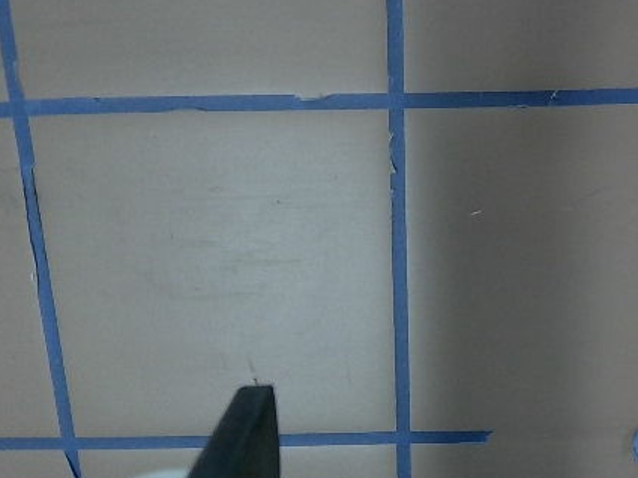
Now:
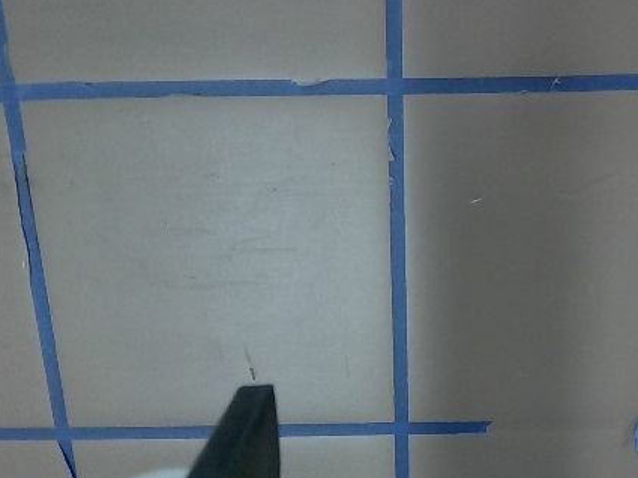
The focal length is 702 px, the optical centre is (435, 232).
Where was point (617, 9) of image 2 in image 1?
[614, 25]
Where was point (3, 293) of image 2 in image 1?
[11, 305]
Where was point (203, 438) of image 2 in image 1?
[205, 443]
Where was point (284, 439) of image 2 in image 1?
[287, 448]
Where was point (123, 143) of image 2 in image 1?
[130, 157]
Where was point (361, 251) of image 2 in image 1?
[363, 263]
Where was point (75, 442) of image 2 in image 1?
[81, 452]
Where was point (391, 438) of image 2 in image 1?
[392, 447]
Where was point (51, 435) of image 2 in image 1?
[58, 445]
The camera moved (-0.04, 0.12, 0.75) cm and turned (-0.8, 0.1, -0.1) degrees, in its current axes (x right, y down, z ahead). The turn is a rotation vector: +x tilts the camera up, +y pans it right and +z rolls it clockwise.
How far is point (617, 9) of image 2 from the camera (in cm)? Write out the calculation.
Match in image 1: (614, 25)
Lens distortion: small
Without the rotation = (614, 25) rotated by (0.8, -0.1, 0.1) degrees = (614, 15)
Shift in y = 15 - 9 = 6 px, too small to triangulate
Depth ≈ 42.2 cm
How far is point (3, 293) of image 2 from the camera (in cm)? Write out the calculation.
Match in image 1: (11, 305)
Lens distortion: small
Without the rotation = (11, 305) rotated by (0.8, -0.1, 0.1) degrees = (10, 294)
Shift in x = 10 - 3 = 7 px, too small to triangulate
Depth ≈ 46.3 cm
